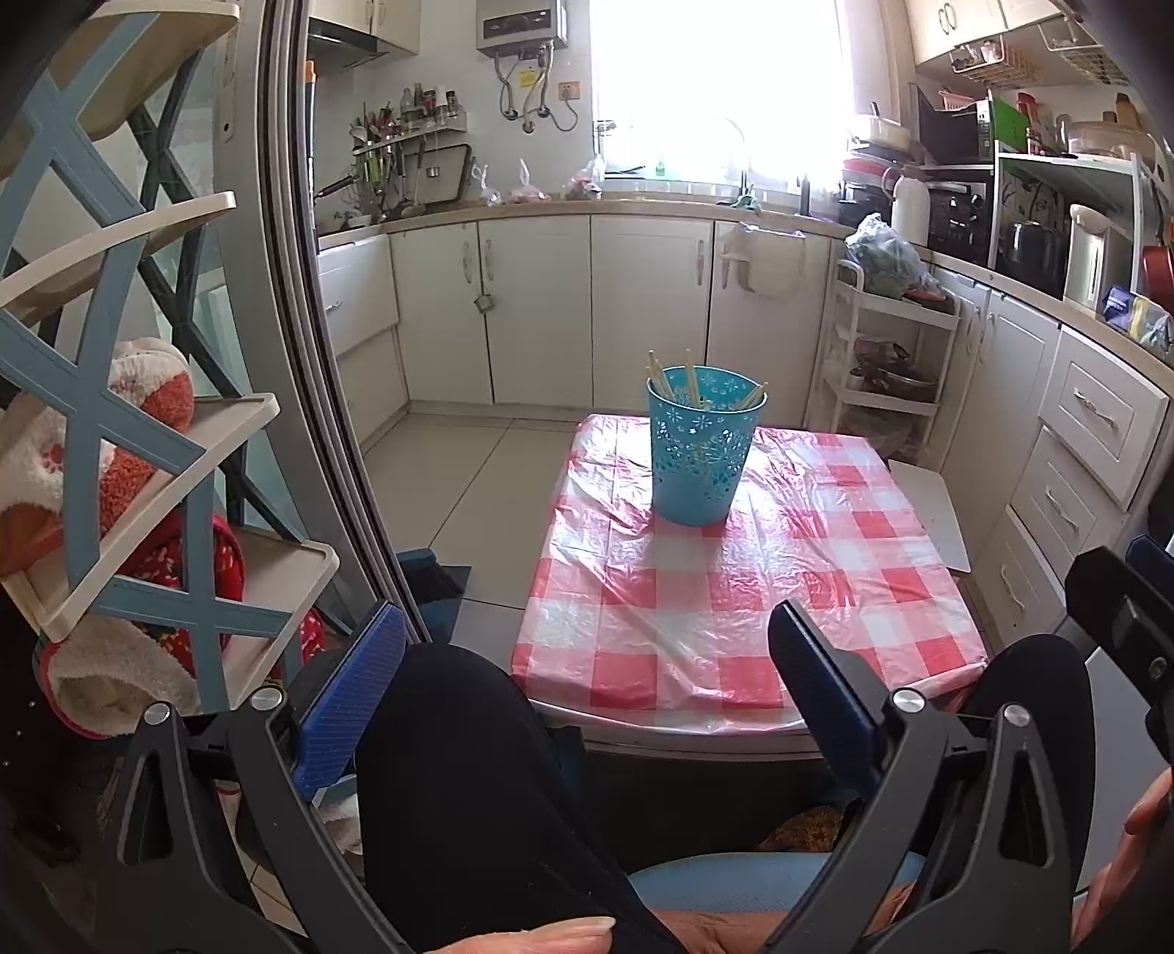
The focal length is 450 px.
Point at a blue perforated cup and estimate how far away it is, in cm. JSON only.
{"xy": [702, 443], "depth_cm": 45.3}
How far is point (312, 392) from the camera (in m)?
0.394
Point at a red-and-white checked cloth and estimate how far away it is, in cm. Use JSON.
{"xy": [757, 586], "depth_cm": 43.9}
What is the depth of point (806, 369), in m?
1.310
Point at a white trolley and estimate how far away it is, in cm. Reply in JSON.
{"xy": [880, 366], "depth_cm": 107.2}
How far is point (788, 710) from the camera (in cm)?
31.3
